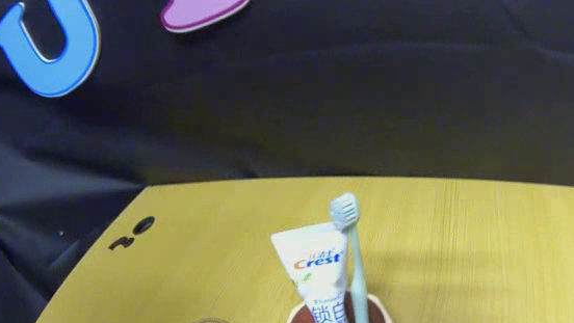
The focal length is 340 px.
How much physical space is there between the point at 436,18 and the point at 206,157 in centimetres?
44.7

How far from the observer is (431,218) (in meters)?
0.396

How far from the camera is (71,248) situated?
81.8 centimetres

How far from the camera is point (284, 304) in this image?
34.6 centimetres

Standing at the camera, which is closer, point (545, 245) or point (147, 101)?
point (545, 245)

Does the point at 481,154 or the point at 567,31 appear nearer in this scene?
the point at 567,31

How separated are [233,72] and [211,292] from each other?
1.059ft

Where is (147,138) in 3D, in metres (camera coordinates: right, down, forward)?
(-0.259, -0.062, 0.589)

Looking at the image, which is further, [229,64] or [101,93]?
[101,93]

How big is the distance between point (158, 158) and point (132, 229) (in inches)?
7.02

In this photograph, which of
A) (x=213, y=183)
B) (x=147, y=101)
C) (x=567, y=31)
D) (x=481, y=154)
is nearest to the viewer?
(x=567, y=31)

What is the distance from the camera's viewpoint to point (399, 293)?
0.308 metres

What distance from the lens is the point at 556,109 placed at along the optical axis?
0.952ft

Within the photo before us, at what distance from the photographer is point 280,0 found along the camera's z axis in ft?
1.053

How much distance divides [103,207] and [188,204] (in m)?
0.331

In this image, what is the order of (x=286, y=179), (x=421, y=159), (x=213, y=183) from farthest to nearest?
1. (x=213, y=183)
2. (x=286, y=179)
3. (x=421, y=159)

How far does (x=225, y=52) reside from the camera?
15.48 inches

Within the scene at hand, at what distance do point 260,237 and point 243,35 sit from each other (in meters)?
0.314

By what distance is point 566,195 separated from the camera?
13.63 inches

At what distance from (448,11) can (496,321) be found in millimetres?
348

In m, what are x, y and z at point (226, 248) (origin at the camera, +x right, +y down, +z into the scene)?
(-0.094, 0.143, 0.481)

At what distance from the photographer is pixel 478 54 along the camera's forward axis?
292 mm

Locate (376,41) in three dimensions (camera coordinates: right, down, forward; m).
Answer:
(0.085, -0.150, 0.327)
